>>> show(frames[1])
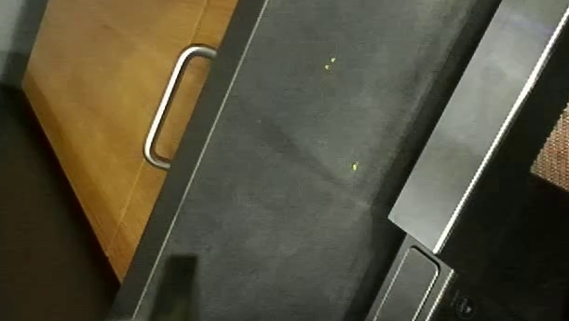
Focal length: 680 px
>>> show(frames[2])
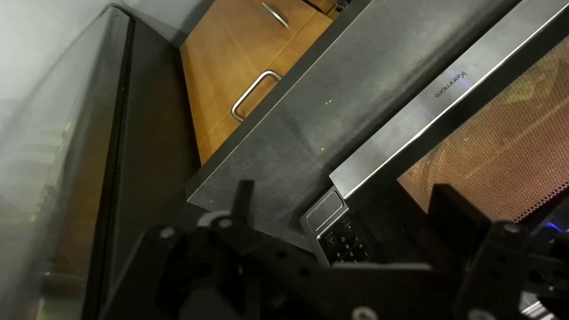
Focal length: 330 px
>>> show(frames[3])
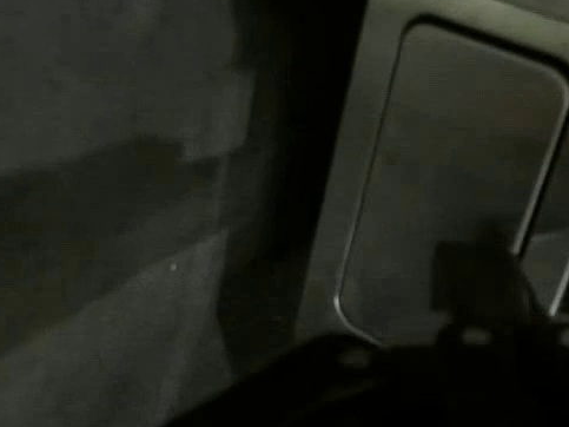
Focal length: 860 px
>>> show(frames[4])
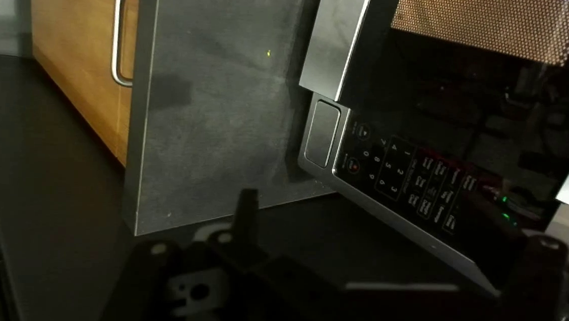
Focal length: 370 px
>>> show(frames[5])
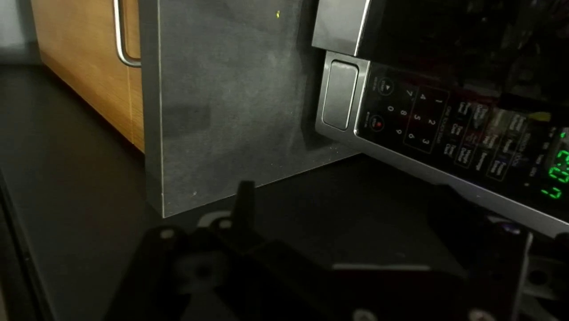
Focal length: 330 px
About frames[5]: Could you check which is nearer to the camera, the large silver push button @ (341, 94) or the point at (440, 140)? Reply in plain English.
The point at (440, 140), I think.

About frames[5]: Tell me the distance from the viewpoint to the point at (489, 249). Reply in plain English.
10 cm from the camera.

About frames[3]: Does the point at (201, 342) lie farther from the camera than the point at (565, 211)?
yep

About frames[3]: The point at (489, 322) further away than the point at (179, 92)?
nope

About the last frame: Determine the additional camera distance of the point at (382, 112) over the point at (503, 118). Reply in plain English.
by 7 cm

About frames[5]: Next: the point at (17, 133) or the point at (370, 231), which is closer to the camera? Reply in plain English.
That's the point at (370, 231).

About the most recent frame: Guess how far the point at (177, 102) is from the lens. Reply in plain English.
I'd estimate 28 cm.

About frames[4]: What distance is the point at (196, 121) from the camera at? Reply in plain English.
That's 35 cm.

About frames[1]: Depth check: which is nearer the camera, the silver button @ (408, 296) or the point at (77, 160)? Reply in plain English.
The silver button @ (408, 296) is closer to the camera.

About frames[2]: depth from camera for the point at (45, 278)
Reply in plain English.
About 31 cm from the camera.

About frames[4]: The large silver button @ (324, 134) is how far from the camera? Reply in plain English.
Somewhere near 39 cm.

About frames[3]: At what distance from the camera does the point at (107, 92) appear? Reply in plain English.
The depth is 14 cm.

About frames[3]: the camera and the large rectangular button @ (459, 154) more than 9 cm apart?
yep

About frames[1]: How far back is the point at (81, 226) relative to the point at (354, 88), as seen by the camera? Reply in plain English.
I'd say 30 cm.

